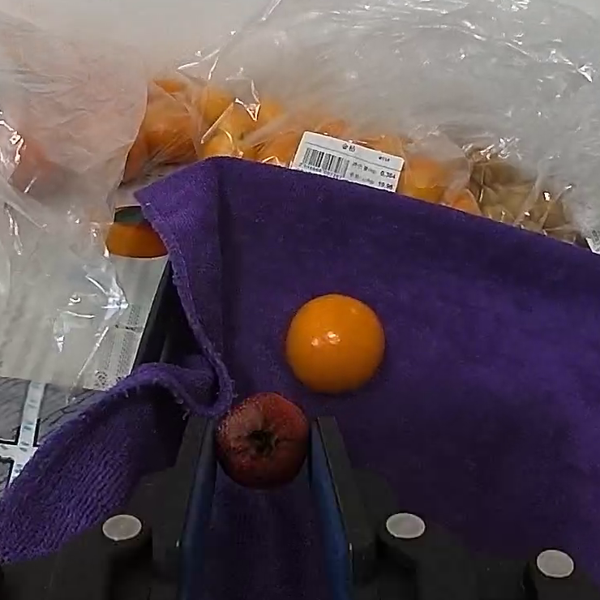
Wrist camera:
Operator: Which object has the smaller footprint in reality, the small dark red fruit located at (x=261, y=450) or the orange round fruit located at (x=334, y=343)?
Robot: small dark red fruit
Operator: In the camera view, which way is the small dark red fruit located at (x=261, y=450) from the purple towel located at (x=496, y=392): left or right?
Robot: left
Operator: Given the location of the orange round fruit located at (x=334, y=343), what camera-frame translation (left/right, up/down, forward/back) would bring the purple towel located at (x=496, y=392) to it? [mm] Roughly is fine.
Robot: left: 75, up: 24, back: 32
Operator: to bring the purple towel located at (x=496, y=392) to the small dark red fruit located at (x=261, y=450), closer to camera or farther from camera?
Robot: closer
